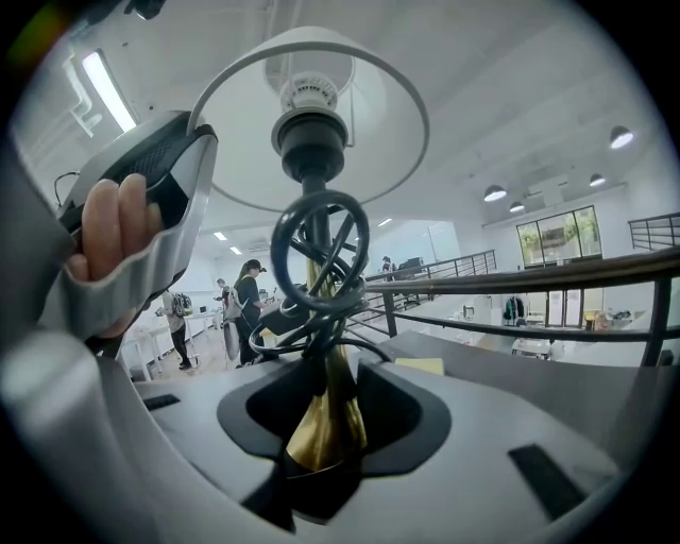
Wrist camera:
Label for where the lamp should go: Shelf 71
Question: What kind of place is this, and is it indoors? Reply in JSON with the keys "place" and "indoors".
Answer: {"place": "large open room with white walls and railings", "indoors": true}

Question: Checking: how far is the spot at pixel (x=449, y=167) from my camera right now (centimeters)? No need to be exact. Spell it out.
Answer: Three hundred four centimetres

Question: Which is closer to the camera if you compare the spot at pixel (x=437, y=176) and the yellow note at (x=420, y=364)?
Answer: The yellow note at (x=420, y=364)

Question: Determine the additional camera distance of the spot at pixel (x=431, y=166) over the spot at pixel (x=209, y=200). (in centimeters) No need to be exact. Spell it out.
Answer: One hundred thirty-one centimetres

Question: distance from camera to the spot at pixel (x=422, y=340) (centimeters)? No need to be exact. Spell it out.
Answer: Sixty-six centimetres

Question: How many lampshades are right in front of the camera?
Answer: Just one

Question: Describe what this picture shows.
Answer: A wide round view shows a table lamp with a white shade, a gold-coloured base and a black cord wound around it, with a hand at the left and people standing in a bright room behind.

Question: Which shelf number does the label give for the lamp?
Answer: The label says the lamp should go on shelf 71.

